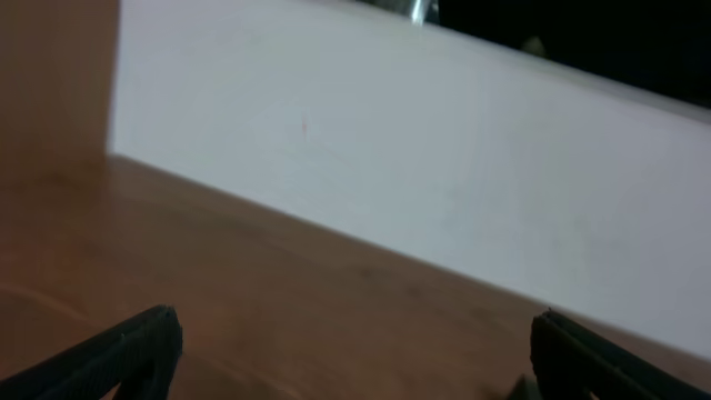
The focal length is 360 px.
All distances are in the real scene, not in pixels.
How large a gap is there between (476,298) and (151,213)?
21.30 inches

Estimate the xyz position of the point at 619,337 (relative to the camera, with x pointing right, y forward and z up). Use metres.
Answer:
(0.449, 0.614, -0.235)

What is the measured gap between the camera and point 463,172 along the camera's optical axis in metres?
0.59

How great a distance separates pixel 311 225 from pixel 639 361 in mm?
621

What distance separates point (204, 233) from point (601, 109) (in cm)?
62.3

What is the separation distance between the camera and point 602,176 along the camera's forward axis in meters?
0.56

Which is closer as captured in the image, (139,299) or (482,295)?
(139,299)

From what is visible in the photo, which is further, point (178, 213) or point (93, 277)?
point (178, 213)

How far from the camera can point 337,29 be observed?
0.55 m

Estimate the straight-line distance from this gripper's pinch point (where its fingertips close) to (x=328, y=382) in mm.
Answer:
325

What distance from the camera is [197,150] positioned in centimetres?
66.9

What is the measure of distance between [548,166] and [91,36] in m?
0.75

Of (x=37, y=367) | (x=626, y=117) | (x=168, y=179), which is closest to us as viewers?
(x=37, y=367)

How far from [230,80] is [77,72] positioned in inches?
9.18

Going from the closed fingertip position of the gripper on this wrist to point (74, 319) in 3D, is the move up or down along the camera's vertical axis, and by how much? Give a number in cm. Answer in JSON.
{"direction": "down", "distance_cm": 8.6}

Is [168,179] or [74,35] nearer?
[74,35]

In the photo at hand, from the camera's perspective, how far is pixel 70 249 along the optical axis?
17.46 inches

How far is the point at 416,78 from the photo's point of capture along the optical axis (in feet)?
1.83

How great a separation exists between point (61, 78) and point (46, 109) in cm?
5.3

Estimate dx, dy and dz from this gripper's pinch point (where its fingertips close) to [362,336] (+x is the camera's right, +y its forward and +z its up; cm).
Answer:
(0.7, 35.8, -13.7)

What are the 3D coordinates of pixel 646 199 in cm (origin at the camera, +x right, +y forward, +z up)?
(45.0, 55.8, 0.2)

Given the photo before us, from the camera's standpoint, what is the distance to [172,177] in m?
0.69

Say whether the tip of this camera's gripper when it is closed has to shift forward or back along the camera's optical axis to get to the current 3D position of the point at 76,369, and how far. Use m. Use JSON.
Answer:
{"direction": "back", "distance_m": 0.033}

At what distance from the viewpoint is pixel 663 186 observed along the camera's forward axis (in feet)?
1.79

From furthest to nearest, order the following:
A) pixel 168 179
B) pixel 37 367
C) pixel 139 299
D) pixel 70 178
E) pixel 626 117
pixel 168 179 > pixel 70 178 > pixel 626 117 > pixel 139 299 > pixel 37 367

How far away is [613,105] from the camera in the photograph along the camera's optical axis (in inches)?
20.54

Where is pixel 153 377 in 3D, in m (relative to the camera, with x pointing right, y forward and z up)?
(-0.048, 0.084, -0.042)
